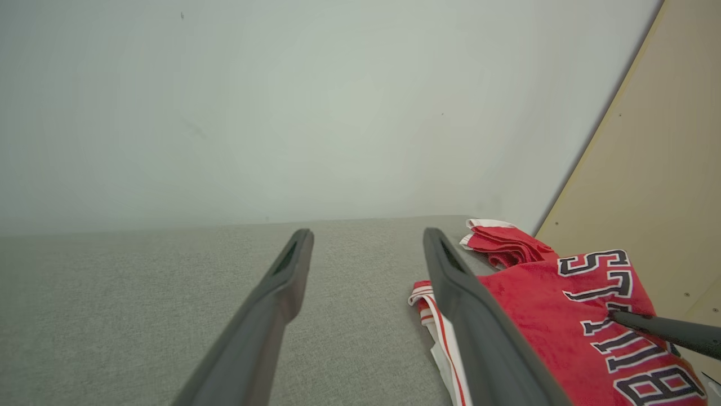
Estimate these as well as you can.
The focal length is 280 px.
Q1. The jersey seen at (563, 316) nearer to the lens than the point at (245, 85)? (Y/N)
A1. Y

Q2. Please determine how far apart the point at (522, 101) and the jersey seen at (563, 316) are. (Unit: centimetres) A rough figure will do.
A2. 83

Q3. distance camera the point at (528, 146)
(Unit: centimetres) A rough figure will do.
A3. 98

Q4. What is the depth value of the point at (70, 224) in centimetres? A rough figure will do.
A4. 43

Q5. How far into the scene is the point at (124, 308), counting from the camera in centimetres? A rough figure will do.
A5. 21

